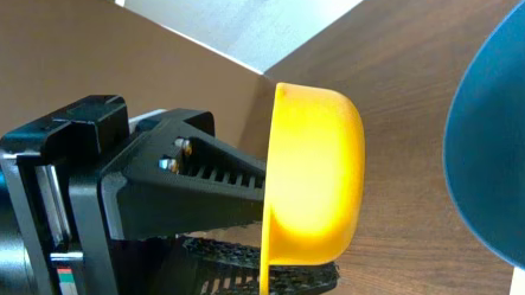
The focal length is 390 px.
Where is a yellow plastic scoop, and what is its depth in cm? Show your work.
Pixel: (315, 153)
Edges: (264, 208), (357, 215)
Span in pixels = √((357 − 264)² + (215 − 208)²) = 93 px
Physical span ≈ 2.4 cm
Distance from the camera = focal length × physical span ÷ span in pixels = 390 × 2.4 ÷ 93 = 10.1 cm
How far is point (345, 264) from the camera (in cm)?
43.5
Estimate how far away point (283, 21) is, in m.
0.765
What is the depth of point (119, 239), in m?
0.123
